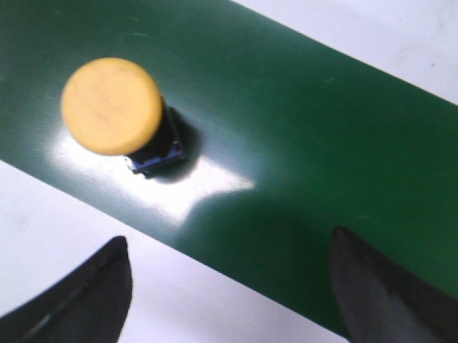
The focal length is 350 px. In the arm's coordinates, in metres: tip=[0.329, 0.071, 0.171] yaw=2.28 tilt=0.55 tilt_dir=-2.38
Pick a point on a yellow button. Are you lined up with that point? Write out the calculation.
Yellow button: pixel (111, 101)
Where the gripper would land: (237, 247)
Offset right in the picture ≈ -0.044 m
Offset up in the picture ≈ 0.059 m
Picture right, in the arm's axes = (cos(yaw), sin(yaw)) = (cos(2.28), sin(2.28)) = (-0.651, 0.759)
Picture up, in the arm's axes = (-sin(yaw), cos(yaw)) = (-0.759, -0.651)
Move = offset right × picture right + offset up × picture up = -0.044 × (-0.651, 0.759) + 0.059 × (-0.759, -0.651) = (-0.016, -0.072) m
Goal = tip + move = (0.329, 0.071) + (-0.016, -0.072) = (0.313, -0.001) m
Distance to move = √((-0.016)² + (-0.072)²) = 0.074 m
Lined up (within 0.02 m)? 0.074 ≥ 0.02, so no
